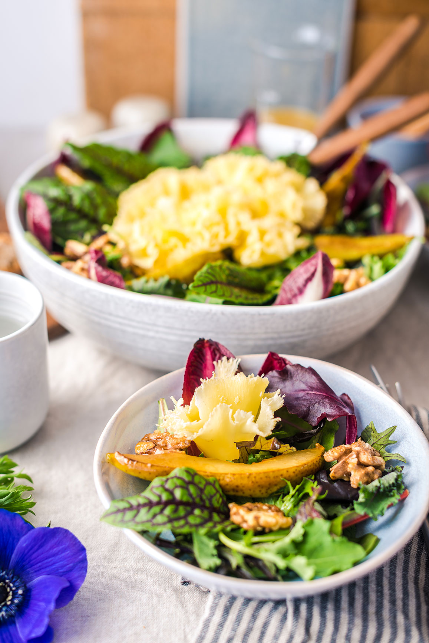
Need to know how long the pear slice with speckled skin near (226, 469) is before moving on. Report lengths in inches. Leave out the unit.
4.0
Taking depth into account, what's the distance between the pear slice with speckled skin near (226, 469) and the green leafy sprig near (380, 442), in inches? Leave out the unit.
3.1
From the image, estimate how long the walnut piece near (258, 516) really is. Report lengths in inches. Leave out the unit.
1.1
